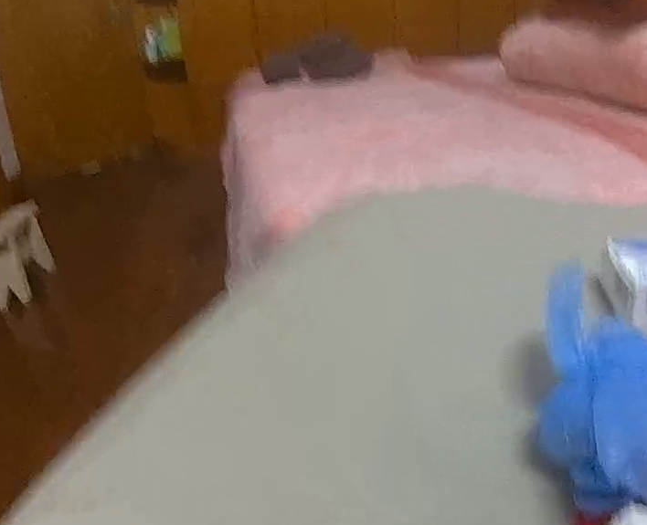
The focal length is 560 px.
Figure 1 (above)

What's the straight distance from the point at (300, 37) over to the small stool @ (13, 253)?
about 193.9 cm

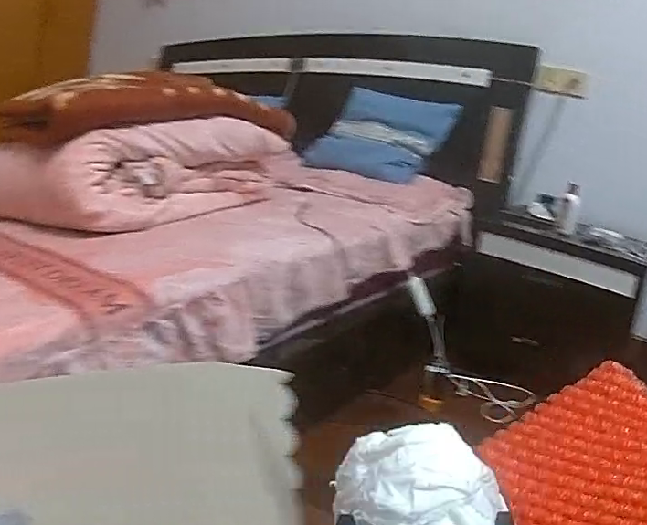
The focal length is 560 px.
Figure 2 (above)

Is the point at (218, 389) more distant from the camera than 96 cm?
nope

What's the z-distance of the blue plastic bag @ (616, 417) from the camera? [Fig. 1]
about 16.2 cm

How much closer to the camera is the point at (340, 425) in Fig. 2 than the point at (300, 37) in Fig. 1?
165.9 cm

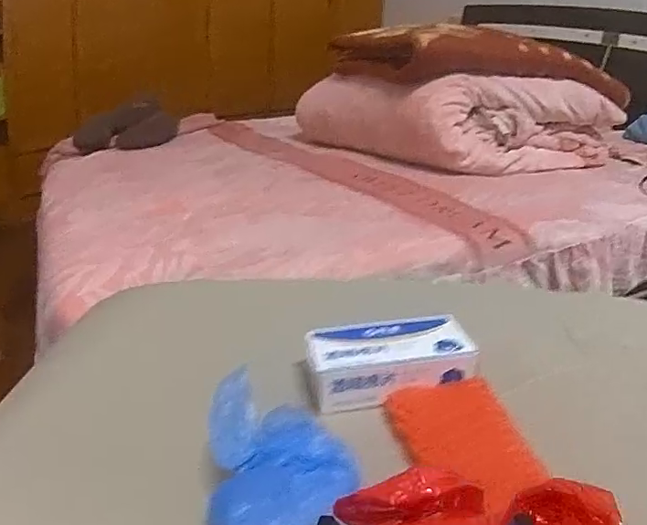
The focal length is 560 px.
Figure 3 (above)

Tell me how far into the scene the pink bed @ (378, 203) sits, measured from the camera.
about 98.0 cm

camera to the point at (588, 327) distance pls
about 42.3 cm

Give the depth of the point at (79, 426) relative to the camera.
about 32.7 cm

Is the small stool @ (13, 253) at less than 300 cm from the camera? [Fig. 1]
yep

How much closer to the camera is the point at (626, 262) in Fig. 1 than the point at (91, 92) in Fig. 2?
80.0 cm

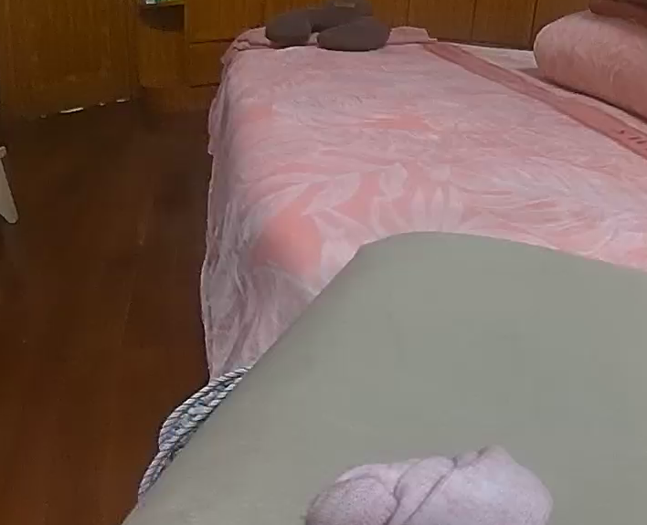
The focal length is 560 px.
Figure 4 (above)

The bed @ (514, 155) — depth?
about 67.8 cm

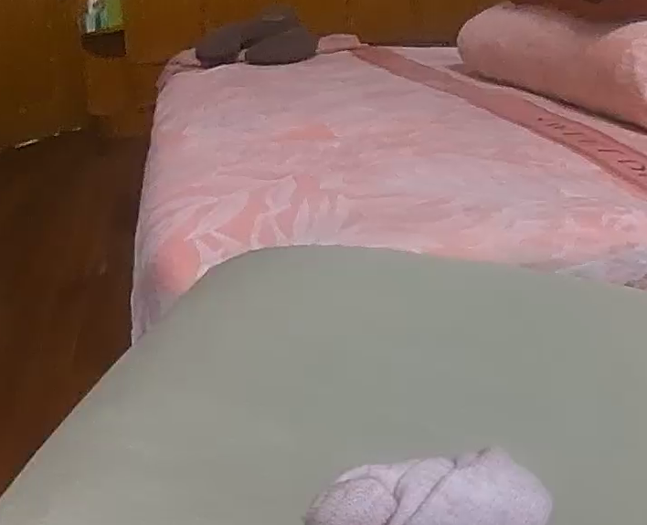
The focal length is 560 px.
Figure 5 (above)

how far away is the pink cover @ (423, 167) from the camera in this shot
about 65.9 cm

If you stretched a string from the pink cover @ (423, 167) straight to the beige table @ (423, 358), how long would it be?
about 45.0 cm

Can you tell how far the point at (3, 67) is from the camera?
about 285.6 cm

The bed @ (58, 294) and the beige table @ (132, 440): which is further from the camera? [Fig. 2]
the bed

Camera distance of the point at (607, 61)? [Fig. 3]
about 198.0 cm

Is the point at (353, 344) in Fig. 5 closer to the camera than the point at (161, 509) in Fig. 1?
nope

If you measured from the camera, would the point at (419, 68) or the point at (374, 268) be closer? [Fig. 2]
the point at (374, 268)

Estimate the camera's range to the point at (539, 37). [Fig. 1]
about 126.8 cm

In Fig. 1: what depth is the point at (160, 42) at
about 293.5 cm

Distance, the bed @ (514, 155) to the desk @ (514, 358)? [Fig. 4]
about 50.7 cm

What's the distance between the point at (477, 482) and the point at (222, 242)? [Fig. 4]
about 63.0 cm

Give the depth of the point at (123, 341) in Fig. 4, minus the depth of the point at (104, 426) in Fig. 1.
92.5 cm

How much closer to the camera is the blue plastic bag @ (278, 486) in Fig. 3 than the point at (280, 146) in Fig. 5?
50.6 cm

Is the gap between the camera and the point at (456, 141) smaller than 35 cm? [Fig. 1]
nope

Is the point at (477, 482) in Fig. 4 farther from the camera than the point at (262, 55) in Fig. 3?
nope

